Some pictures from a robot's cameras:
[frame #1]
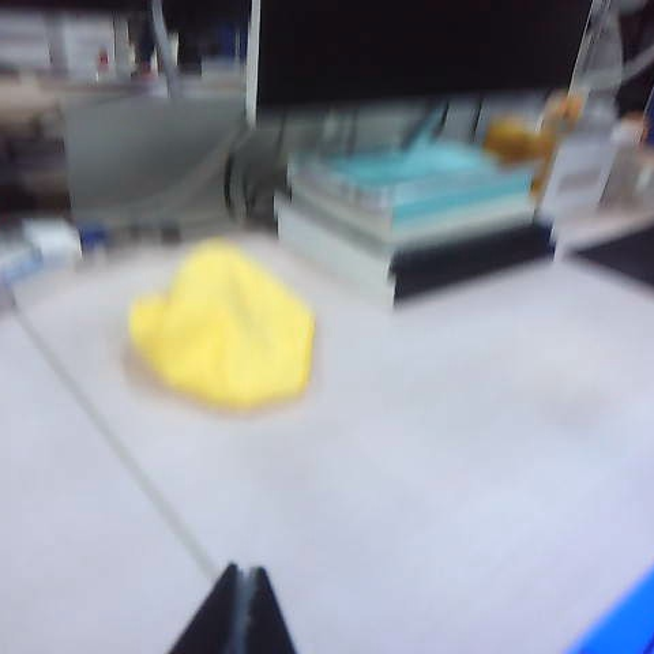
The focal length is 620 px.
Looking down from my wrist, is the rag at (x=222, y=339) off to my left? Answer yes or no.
yes
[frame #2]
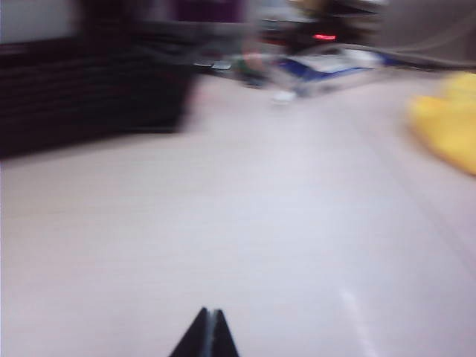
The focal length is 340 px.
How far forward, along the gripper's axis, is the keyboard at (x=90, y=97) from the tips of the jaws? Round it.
around 12in
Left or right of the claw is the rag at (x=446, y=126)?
right
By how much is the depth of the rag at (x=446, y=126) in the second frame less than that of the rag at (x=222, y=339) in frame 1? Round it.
4in
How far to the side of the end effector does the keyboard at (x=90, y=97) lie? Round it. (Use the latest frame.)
left: 7in
